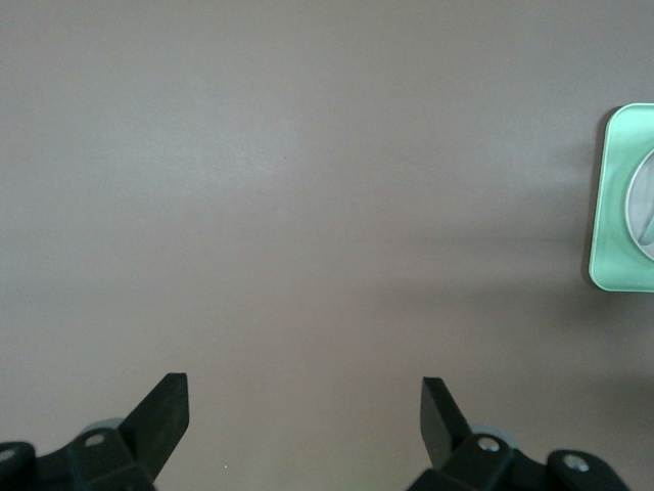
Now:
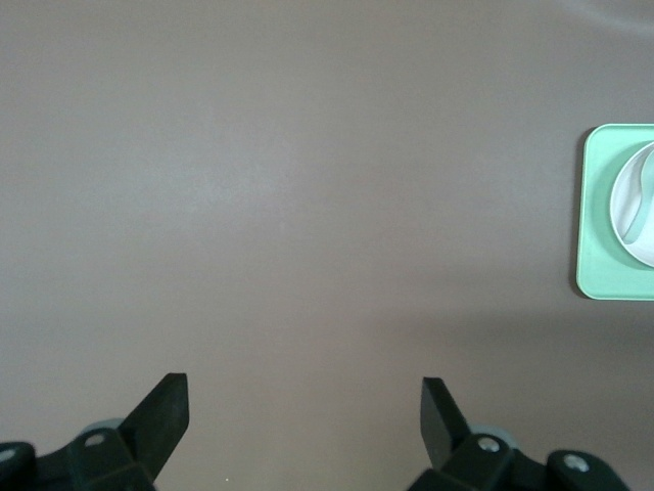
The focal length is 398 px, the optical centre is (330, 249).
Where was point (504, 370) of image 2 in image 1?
[509, 362]
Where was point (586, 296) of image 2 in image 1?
[598, 287]
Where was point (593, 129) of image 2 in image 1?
[617, 109]
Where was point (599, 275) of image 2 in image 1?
[612, 270]
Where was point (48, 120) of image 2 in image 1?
[25, 94]
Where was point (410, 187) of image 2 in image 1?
[417, 171]
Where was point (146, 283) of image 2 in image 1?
[138, 271]
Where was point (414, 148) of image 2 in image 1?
[422, 129]
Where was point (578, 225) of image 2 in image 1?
[594, 213]
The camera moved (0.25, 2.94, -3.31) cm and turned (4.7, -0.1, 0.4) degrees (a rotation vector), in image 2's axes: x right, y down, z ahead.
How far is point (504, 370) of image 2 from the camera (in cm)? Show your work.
Match in image 1: (509, 362)
Lens distortion: small
With the camera's turn undone = (509, 362) rotated by (-4.7, 0.1, -0.4) degrees = (516, 397)
Parallax in y = 397 - 370 = 27 px
Pixels from centre = 397 - 249 = 148 px
Depth = (focal length * move down - pixels from centre * move ahead) / parallax = (398 * 2.94 - 148 * (-3.31)) / 27 = (1170.12 - (-489.88)) / 27 = 1660 / 27 = 61.5 cm
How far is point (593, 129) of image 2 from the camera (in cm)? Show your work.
Match in image 1: (617, 109)
Lens distortion: small
With the camera's turn undone = (617, 109) rotated by (-4.7, 0.1, -0.4) degrees = (610, 143)
Parallax in x = 610 - 593 = 17 px
Pixels from centre = 610 - 330 = 280 px
Depth = (focal length * move right - pixels from centre * move ahead) / parallax = (398 * 0.25 - 280 * (-3.31)) / 17 = (99.5 - (-926.8)) / 17 = 1026.3 / 17 = 60.4 cm
